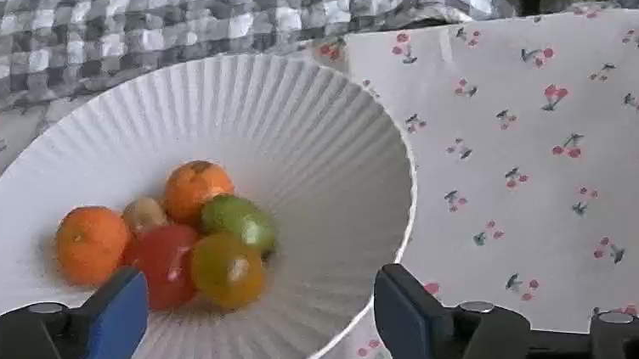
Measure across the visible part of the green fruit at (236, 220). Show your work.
Physical size ≈ 3.4 cm
Opposite edges: (202, 208), (274, 233)
Apparent size = √((274 − 202)² + (233 − 208)²) = 76 px
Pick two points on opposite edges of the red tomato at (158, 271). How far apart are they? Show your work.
Physical size ≈ 3.6 cm
Opposite edges: (157, 309), (161, 227)
Apparent size = √((161 − 157)² + (309 − 227)²) = 82 px
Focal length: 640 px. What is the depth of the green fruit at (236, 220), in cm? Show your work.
Depth = focal length × physical size ÷ apparent size = 640 × 3.4 ÷ 76 = 28.6 cm
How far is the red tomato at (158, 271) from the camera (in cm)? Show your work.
Depth = focal length × physical size ÷ apparent size = 640 × 3.6 ÷ 82 = 28.1 cm
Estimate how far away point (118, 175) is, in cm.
33.4
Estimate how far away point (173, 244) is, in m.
0.27
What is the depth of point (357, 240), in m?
0.25
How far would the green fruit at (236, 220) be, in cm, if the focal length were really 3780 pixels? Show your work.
Depth = focal length × physical size ÷ apparent size = 3780 × 3.4 ÷ 76 = 169.1 cm
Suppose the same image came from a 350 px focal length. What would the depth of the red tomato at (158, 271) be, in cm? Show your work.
Depth = focal length × physical size ÷ apparent size = 350 × 3.6 ÷ 82 = 15.4 cm
